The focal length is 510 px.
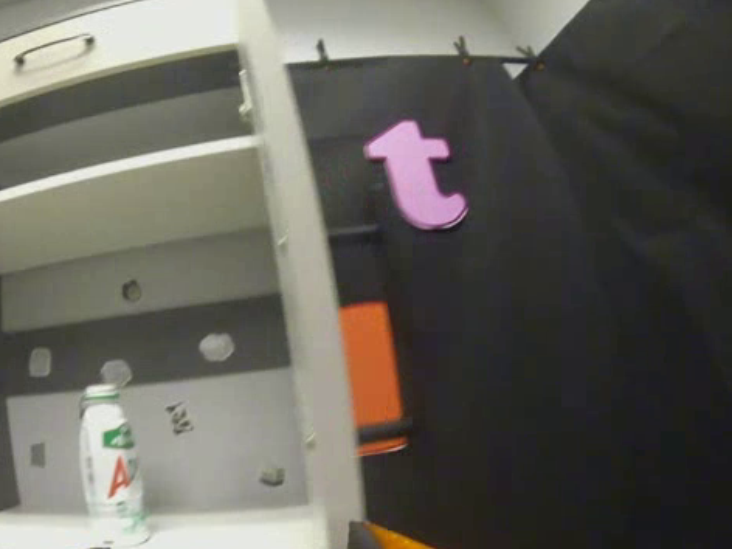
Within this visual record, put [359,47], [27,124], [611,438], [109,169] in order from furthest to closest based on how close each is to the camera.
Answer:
[359,47] > [611,438] > [27,124] > [109,169]

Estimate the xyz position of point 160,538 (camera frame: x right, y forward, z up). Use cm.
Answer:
(-21.4, 44.9, -33.8)

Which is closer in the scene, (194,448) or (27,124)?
(27,124)

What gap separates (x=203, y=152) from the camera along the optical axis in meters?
0.480

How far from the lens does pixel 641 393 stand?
885mm

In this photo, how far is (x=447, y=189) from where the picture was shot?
104.2 centimetres

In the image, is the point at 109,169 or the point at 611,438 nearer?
the point at 109,169

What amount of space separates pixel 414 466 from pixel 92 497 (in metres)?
0.616

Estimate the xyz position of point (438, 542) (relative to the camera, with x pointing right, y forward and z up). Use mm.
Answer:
(179, 846, -575)

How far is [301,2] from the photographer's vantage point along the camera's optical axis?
1868mm

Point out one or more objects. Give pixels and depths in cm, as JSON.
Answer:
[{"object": "cabinet", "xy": [67, 64], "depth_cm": 49.0}, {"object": "bottle", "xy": [110, 467], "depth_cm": 41.9}]

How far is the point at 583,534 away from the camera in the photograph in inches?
33.62

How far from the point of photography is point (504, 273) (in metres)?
0.990

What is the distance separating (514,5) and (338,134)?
5.120 feet

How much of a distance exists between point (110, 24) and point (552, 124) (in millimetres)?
982

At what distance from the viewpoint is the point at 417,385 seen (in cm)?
90.8

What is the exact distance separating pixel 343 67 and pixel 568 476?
1.136 meters

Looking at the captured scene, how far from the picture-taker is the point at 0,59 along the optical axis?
19.25 inches
